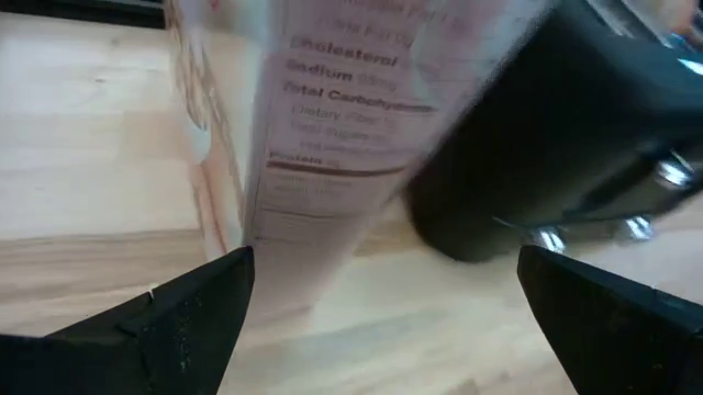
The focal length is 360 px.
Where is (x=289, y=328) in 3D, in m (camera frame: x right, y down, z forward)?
(-0.042, 0.081, 0.225)

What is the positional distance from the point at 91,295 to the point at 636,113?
0.29 metres

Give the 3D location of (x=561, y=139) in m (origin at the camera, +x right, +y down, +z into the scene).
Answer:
(0.102, -0.030, 0.174)

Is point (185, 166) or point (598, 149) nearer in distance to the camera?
point (598, 149)

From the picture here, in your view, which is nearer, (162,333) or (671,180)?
(162,333)

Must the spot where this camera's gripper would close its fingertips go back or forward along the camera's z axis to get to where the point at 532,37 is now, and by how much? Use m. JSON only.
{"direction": "forward", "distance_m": 0.064}

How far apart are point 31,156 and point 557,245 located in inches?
13.80

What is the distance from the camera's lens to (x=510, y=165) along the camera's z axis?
0.656 feet

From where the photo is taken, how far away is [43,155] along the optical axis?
222 mm

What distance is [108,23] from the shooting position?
290 mm

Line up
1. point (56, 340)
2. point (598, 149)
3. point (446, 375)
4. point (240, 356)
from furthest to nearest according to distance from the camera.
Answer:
point (446, 375) → point (240, 356) → point (598, 149) → point (56, 340)

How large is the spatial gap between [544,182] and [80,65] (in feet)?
1.08

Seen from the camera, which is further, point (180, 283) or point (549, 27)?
point (549, 27)

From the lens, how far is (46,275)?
19.9cm

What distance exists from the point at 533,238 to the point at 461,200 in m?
0.06

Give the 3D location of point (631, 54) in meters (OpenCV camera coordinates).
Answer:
(0.129, -0.069, 0.164)

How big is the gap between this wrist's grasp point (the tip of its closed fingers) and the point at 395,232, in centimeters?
17.6

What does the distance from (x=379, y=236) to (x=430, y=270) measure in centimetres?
4.7

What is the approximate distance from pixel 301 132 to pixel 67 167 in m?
0.22

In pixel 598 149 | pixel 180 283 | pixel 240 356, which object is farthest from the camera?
pixel 240 356

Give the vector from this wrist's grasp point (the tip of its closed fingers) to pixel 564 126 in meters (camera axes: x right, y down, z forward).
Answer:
(0.091, -0.055, 0.062)

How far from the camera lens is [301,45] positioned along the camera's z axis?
0.07 meters

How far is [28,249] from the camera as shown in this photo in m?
0.20

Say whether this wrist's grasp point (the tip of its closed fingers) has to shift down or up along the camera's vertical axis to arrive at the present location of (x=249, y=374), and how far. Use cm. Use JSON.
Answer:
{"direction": "down", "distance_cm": 8.2}

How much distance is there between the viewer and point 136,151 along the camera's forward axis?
244 millimetres

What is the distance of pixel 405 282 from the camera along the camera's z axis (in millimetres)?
265

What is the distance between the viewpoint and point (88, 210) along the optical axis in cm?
21.7
